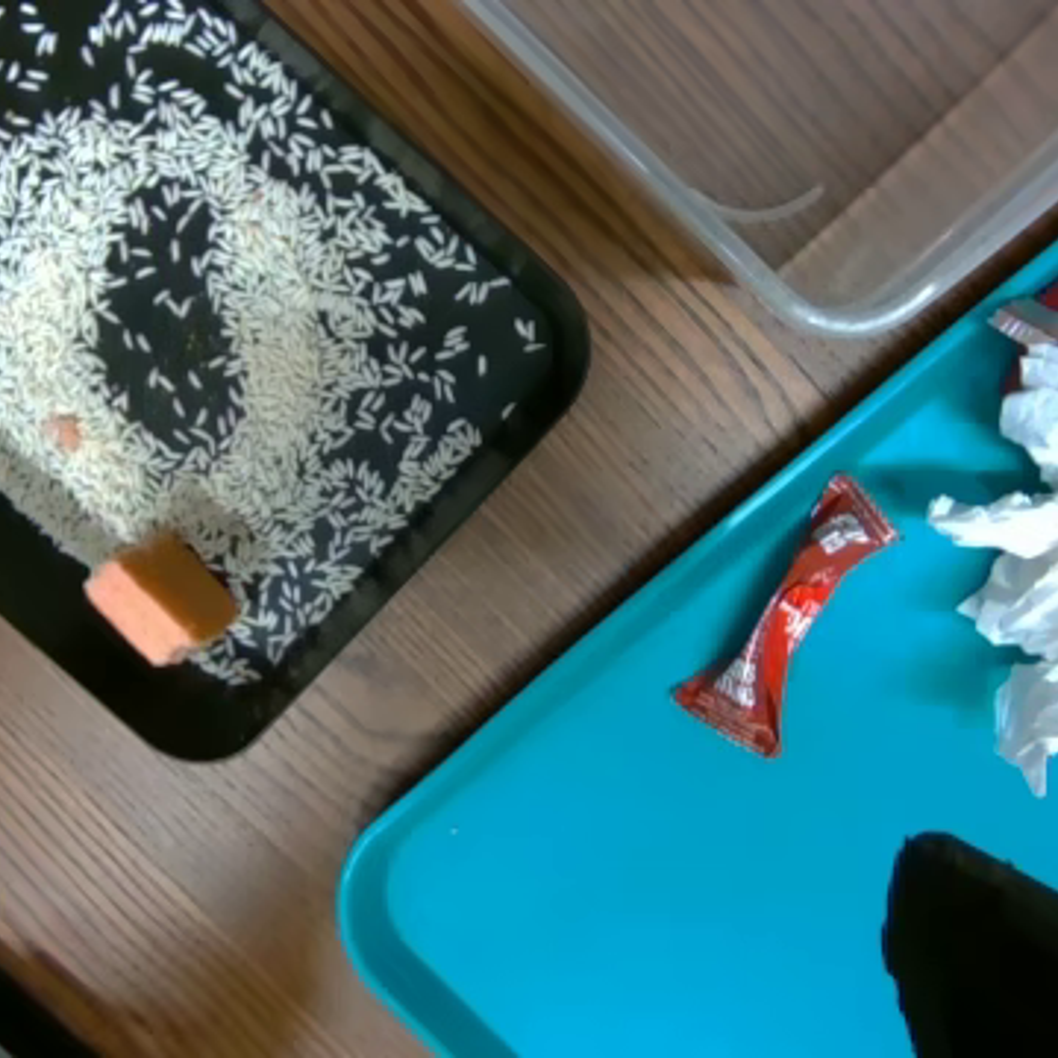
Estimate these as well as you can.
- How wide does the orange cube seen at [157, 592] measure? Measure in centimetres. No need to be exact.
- Maybe 4 centimetres.
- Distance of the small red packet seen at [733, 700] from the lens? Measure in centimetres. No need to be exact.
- The camera is 29 centimetres from the small red packet seen at [733, 700].
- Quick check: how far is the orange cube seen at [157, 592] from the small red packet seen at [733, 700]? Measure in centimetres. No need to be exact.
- Around 18 centimetres, point to point.
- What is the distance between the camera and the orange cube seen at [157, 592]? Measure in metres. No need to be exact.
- Roughly 0.29 metres.
